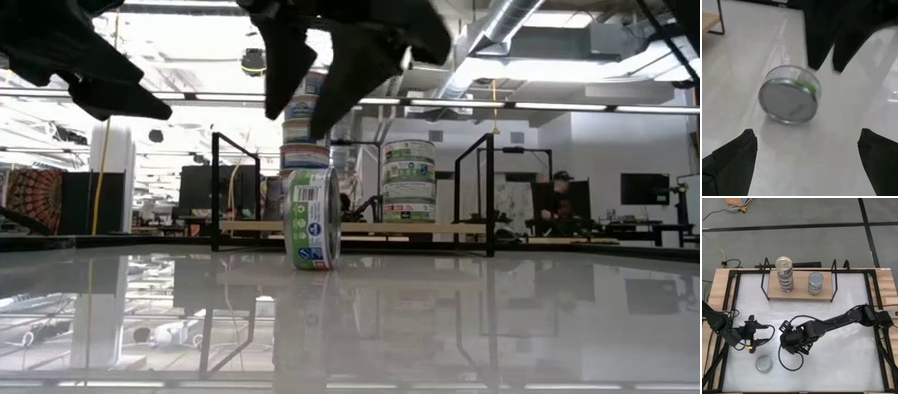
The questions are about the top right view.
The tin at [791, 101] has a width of 7.9 centimetres.
